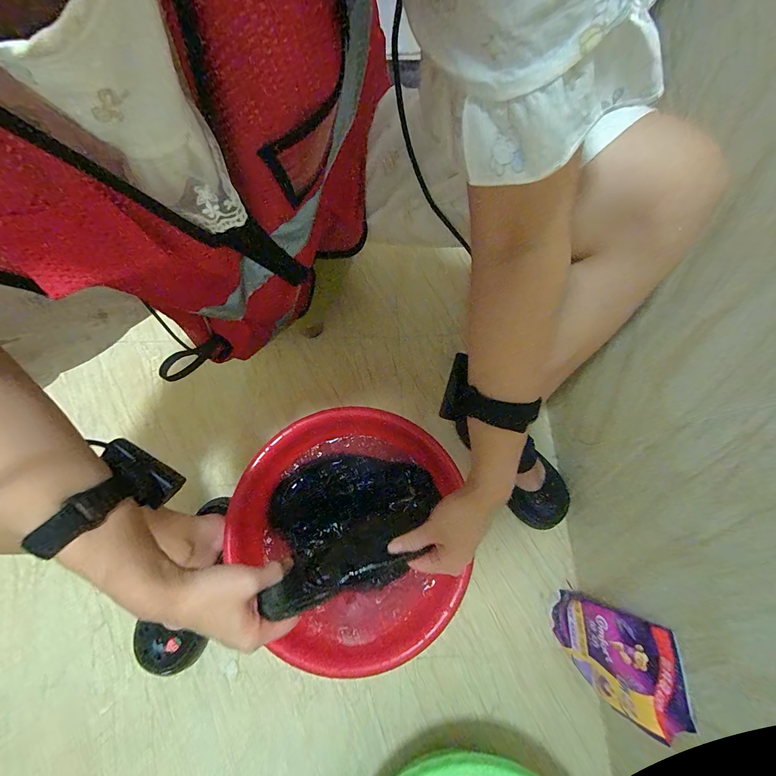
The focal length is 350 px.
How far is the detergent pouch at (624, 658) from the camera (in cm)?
50.9
